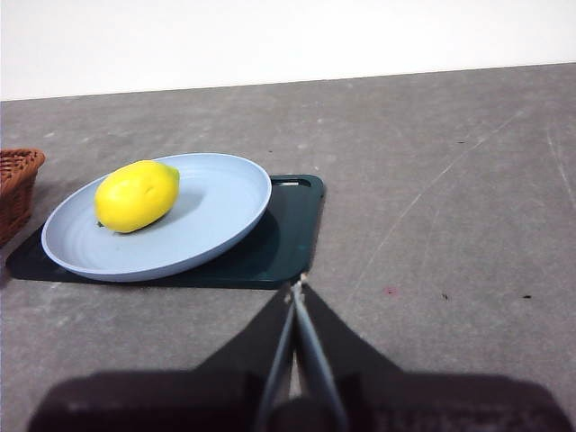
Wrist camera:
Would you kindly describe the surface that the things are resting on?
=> They are on a flat, greyish-brown surface with some scratches and small marks.
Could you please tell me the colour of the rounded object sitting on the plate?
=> Bright yellow
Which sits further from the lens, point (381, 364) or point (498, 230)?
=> point (498, 230)
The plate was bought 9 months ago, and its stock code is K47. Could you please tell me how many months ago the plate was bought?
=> The plate was bought 9 months ago.
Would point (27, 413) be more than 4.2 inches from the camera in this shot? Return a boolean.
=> True
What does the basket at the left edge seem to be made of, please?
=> Woven wicker
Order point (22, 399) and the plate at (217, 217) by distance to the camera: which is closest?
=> point (22, 399)
